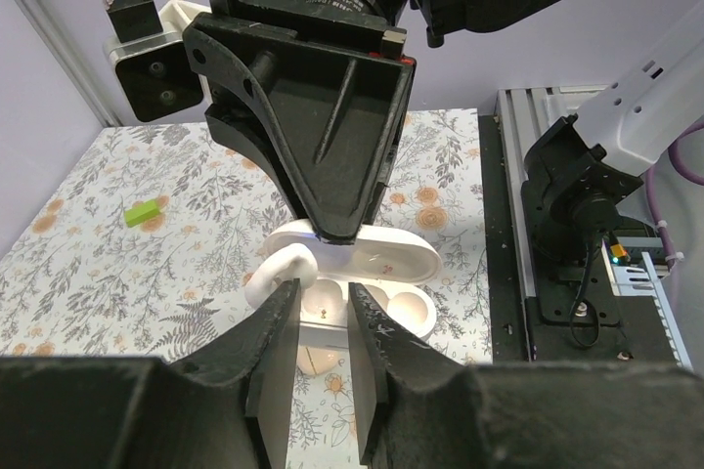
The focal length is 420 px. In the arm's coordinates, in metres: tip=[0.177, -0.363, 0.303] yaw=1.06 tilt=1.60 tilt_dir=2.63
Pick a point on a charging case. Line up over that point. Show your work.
Charging case: pixel (390, 261)
Spot straight below the gripper: (324, 300)
Error right in the picture ~ 0.025 m
Error up in the picture ~ 0.012 m
Picture right, in the arm's axes = (cos(yaw), sin(yaw)) = (cos(1.06), sin(1.06)) = (0.489, 0.872)
Picture up, in the arm's axes = (-sin(yaw), cos(yaw)) = (-0.872, 0.489)
Move = error right * picture right + error up * picture up = 0.025 * (0.489, 0.872) + 0.012 * (-0.872, 0.489) = (0.002, 0.028) m
Target = tip + move = (0.177, -0.363) + (0.002, 0.028) = (0.179, -0.335) m
Length of the move = sqrt(0.002**2 + 0.028**2) = 0.028 m
Lined up before moving (within 0.02 m)? 0.028 >= 0.02, so no
